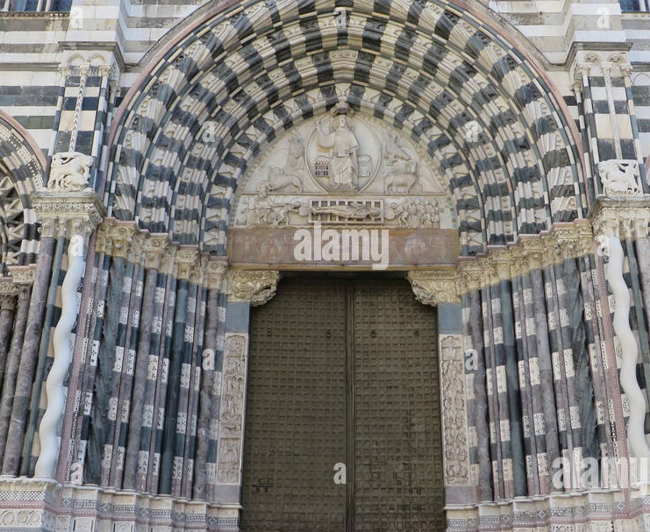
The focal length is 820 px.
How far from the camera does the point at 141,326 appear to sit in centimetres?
1203

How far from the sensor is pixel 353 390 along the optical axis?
42.8 feet

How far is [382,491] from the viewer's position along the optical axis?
12366 millimetres

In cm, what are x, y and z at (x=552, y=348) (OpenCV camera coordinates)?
(327, 119, 1170)

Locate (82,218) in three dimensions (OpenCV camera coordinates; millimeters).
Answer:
(-3377, -657, 11537)

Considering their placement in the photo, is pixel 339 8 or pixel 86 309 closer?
pixel 86 309

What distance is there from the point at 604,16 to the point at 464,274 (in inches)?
177

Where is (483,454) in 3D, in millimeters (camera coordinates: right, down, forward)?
(2318, 2754, 11855)

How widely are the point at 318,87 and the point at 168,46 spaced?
273 cm

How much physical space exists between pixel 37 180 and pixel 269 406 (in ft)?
16.1

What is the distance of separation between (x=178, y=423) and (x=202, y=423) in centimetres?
40

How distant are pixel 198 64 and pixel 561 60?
5.75m

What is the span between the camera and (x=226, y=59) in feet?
45.0

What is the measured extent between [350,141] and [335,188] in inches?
37.0

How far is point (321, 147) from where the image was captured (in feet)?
46.3

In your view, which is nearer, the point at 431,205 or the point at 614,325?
the point at 614,325

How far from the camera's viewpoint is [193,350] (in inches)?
492

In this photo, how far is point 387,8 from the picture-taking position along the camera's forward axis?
45.0ft

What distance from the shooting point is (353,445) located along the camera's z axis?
12649 millimetres

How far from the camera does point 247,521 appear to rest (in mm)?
12122

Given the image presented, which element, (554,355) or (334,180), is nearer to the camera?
(554,355)
